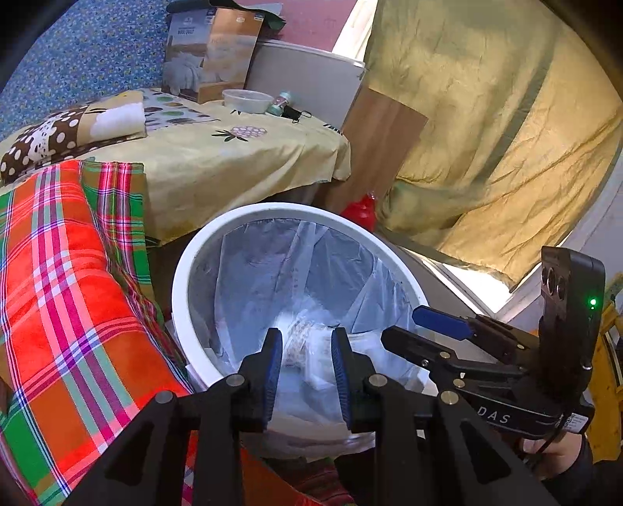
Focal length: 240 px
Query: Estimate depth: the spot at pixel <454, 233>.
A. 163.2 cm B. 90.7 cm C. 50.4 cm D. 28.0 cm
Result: B
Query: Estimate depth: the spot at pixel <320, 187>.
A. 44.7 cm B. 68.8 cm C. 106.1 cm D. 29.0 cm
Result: C
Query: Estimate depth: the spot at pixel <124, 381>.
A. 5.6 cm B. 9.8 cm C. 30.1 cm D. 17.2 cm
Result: B
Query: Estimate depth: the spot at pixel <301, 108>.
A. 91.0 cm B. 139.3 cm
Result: A
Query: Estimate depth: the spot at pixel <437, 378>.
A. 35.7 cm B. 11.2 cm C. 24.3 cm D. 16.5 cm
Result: B
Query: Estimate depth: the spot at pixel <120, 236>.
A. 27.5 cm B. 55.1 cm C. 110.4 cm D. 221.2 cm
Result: A
